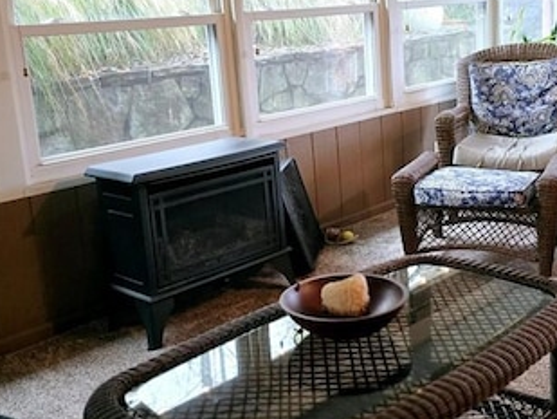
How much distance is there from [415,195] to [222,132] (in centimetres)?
98

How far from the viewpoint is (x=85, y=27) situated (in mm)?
3148

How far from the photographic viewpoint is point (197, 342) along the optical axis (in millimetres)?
1815

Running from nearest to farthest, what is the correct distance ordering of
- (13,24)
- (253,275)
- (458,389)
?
(458,389) → (13,24) → (253,275)

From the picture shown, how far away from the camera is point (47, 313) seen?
3.14 meters

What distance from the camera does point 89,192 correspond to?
318cm

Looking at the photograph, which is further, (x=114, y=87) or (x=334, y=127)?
(x=334, y=127)

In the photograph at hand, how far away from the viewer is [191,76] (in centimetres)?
359

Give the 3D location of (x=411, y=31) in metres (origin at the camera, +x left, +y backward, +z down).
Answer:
(-0.83, -4.63, -1.10)

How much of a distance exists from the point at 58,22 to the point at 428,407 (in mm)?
2321

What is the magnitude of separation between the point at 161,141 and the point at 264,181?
55 cm

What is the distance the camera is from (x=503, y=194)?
129 inches

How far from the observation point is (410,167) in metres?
3.64

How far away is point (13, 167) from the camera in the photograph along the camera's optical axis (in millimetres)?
2988

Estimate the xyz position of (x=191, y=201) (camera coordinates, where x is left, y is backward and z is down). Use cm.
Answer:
(34, -302, -3)

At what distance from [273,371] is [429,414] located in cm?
37

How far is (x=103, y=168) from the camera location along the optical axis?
118 inches

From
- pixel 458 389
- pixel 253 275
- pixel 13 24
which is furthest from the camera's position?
pixel 253 275

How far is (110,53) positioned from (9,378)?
137 cm

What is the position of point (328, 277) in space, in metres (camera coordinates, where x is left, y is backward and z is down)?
(-0.13, -1.91, 0.17)

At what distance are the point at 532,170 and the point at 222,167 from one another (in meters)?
1.53

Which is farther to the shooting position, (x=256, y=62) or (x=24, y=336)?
(x=256, y=62)

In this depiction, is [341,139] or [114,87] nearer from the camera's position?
[114,87]
